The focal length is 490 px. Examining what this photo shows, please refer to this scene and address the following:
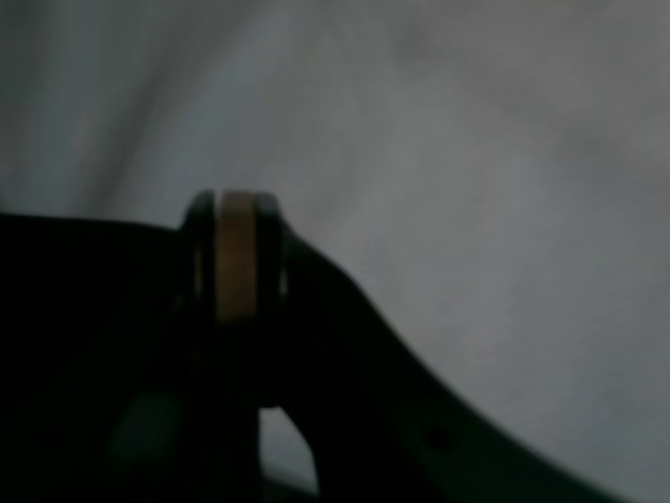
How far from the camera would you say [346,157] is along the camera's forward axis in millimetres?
215

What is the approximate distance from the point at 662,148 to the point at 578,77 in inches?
2.30

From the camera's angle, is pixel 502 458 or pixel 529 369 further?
pixel 529 369

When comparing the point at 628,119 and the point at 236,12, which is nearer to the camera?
the point at 236,12

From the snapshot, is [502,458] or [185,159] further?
[185,159]

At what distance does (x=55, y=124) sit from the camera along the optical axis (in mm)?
173

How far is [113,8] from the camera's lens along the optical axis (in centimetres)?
18.1

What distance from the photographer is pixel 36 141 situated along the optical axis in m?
0.170

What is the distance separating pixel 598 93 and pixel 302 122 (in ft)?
0.488

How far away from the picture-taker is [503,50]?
0.242 metres

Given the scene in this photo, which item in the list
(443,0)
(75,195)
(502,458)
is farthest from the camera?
(443,0)

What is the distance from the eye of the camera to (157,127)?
186mm

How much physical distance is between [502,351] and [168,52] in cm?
19.6

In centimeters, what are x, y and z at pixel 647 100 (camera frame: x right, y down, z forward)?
(14.9, -7.4, 27.1)

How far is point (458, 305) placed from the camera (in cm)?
23.5

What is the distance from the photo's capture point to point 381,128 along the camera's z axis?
221 mm

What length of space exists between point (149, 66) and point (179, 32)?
0.018 metres

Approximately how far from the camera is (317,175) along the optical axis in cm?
21.0

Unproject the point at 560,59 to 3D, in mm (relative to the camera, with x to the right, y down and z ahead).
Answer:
(103, -89, 253)

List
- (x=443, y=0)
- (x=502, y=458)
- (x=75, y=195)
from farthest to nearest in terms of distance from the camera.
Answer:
(x=443, y=0), (x=75, y=195), (x=502, y=458)

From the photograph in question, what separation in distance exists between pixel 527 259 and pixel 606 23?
4.72 inches

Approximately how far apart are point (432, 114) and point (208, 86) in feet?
0.327

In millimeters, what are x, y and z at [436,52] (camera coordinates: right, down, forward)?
(43, -88, 230)
